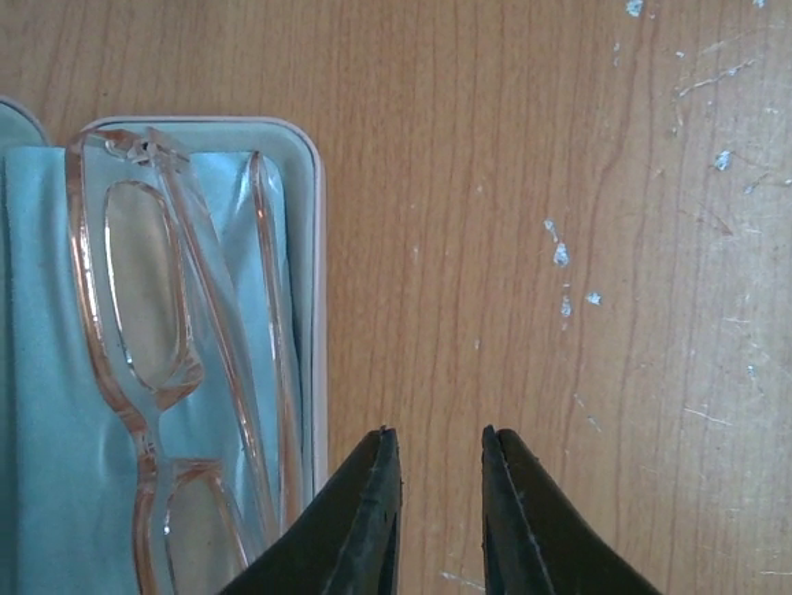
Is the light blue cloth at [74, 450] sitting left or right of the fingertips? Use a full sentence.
To center on the light blue cloth at [74, 450], the arm must translate left.
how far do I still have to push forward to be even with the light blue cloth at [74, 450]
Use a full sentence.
Moving straight along its axis, the tool tip reaches the level of the light blue cloth at [74, 450] after 0.031 meters.
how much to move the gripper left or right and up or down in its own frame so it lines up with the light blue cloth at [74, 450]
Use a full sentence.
The gripper should go 0.094 meters to the left and 0.028 meters down.
